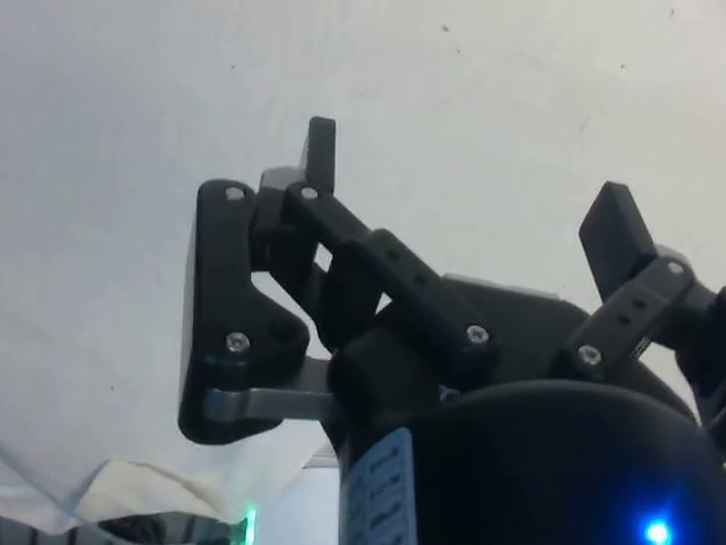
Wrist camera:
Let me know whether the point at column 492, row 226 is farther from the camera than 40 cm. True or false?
true
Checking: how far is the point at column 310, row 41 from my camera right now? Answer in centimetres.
The depth is 50.4 cm.
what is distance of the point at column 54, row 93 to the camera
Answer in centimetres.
Roughly 52.2 cm from the viewpoint.
